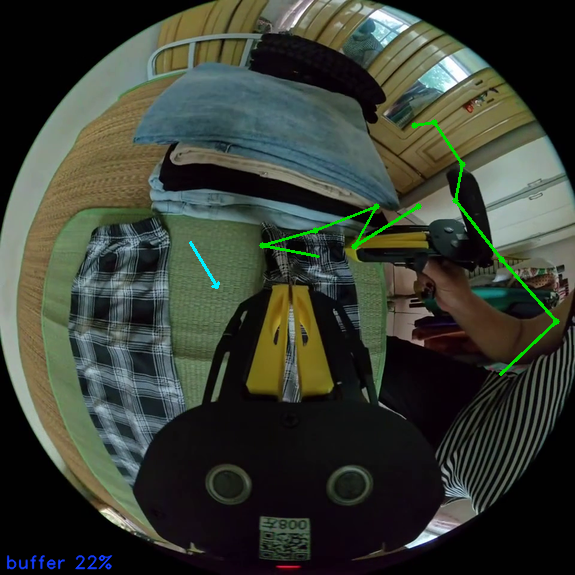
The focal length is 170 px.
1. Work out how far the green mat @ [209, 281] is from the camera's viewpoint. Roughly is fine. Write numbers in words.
thirty-four centimetres
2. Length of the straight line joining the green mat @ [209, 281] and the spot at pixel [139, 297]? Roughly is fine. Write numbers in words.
seventeen centimetres
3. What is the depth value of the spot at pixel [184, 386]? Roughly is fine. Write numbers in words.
thirty centimetres
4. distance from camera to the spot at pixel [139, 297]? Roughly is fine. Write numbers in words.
twenty-eight centimetres
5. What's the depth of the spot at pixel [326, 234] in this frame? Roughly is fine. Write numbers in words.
forty centimetres
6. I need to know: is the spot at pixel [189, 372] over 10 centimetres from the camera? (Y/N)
Y
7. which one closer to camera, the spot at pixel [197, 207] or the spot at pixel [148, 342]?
the spot at pixel [148, 342]
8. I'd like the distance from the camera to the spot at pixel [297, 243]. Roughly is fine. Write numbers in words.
thirty-nine centimetres
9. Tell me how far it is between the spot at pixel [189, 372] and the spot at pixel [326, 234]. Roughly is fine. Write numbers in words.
forty-six centimetres
